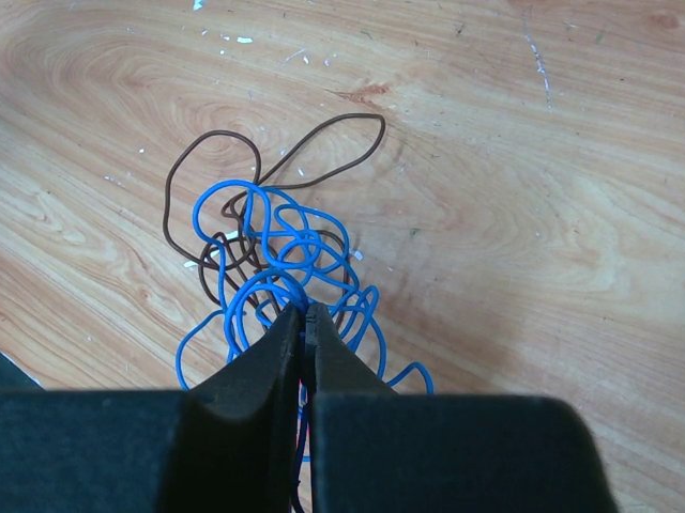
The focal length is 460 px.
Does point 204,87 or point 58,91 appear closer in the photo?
point 204,87

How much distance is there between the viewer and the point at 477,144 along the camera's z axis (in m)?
0.184

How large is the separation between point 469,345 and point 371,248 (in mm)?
54

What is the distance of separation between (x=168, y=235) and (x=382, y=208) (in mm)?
109

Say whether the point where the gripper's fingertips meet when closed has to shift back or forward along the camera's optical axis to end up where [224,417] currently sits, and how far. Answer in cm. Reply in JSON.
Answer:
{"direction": "back", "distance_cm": 10.7}

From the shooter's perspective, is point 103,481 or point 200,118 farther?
point 200,118

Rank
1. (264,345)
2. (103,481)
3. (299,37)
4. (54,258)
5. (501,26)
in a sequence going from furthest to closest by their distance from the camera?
(54,258) → (299,37) → (501,26) → (264,345) → (103,481)

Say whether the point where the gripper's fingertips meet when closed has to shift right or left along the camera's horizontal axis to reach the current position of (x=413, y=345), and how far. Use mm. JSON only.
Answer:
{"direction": "right", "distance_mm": 39}

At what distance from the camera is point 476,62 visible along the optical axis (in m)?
0.188

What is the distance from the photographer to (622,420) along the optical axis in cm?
15.6

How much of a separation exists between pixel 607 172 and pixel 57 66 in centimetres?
30.1

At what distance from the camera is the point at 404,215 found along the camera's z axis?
0.622 feet

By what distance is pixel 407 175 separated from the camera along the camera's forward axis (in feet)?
0.628

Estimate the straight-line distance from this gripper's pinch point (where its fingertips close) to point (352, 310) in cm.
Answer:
3.9

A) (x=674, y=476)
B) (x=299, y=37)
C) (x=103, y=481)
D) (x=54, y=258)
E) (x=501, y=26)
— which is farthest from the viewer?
(x=54, y=258)

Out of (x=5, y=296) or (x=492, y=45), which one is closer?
(x=492, y=45)

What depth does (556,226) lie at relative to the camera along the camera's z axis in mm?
171

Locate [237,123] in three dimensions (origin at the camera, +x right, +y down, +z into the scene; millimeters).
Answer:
(-52, -65, 223)

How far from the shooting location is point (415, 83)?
0.195 meters

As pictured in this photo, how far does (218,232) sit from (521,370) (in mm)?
142

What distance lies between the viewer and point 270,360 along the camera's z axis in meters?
0.094

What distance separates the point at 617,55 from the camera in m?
0.172

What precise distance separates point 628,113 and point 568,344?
0.086 meters

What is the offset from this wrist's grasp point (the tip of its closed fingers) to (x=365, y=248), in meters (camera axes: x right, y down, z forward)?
(0.021, -0.022, 0.044)

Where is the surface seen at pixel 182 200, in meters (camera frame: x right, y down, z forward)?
(-0.080, -0.028, 0.227)

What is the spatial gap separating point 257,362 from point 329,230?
112 millimetres

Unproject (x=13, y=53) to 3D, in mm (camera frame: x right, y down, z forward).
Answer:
(-214, -132, 287)
